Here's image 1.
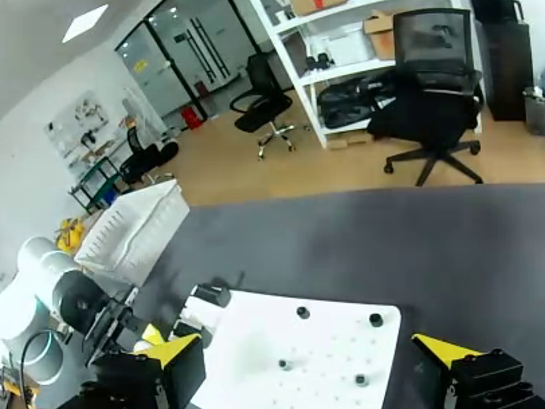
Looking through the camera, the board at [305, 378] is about 0.23 m away.
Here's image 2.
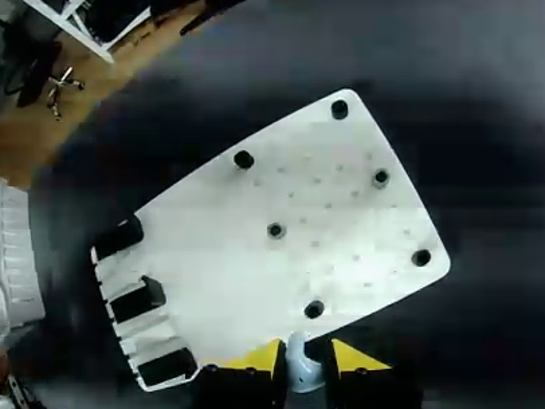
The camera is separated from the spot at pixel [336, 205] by 0.19 m.
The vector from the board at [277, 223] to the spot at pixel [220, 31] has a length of 0.23 m.
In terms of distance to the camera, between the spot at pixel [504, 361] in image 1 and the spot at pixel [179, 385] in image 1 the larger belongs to the spot at pixel [179, 385] in image 1.
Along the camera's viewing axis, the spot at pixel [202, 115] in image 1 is 4.55 m out.
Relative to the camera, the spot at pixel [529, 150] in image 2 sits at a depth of 0.16 m.
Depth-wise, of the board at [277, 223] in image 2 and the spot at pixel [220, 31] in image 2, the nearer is the board at [277, 223] in image 2.
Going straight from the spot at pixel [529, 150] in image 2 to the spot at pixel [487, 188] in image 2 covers 0.06 m.
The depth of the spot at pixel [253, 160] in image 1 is 2.53 m.
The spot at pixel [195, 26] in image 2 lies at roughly 1.26 m from the camera.
